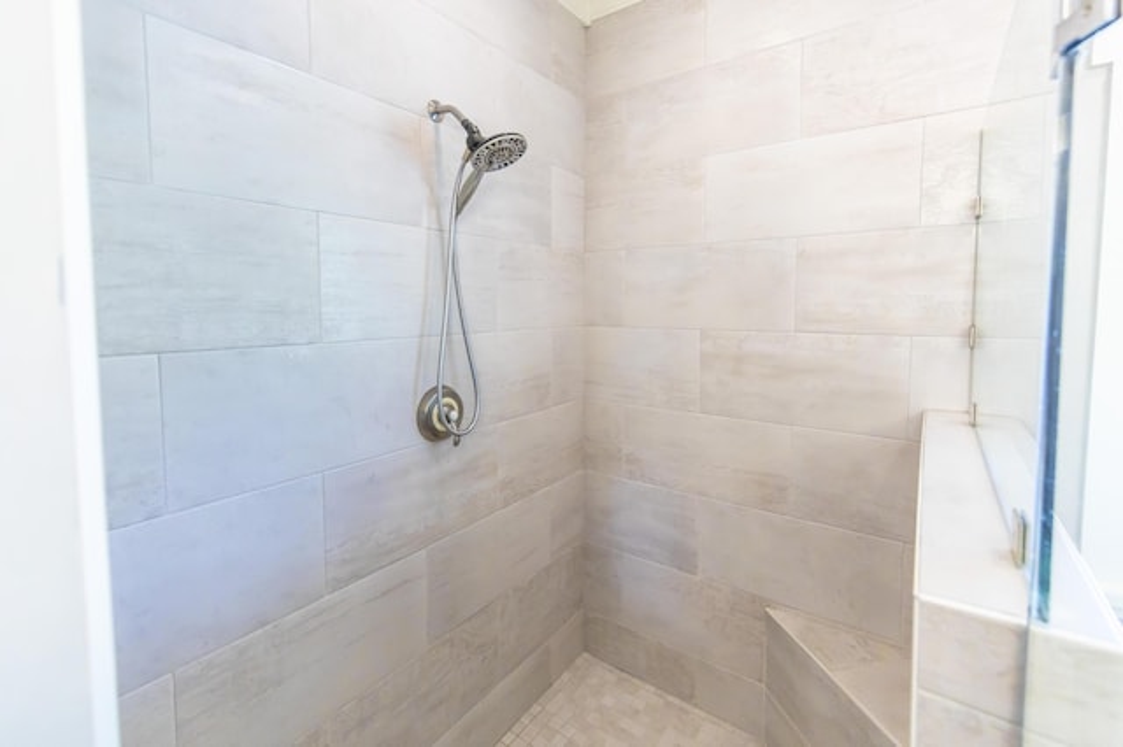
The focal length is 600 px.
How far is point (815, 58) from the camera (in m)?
1.332
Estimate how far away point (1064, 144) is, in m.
0.664
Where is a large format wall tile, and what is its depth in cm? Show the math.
Position in the image: (278, 132)
Opposite edges: (151, 86), (425, 188)
Apparent size = √((425 − 151)² + (188 − 86)²) = 292 px
Physical size ≈ 47.0 cm
Depth = focal length × physical size ÷ apparent size = 600 × 47.0 ÷ 292 = 96.6 cm
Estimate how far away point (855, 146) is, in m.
1.299
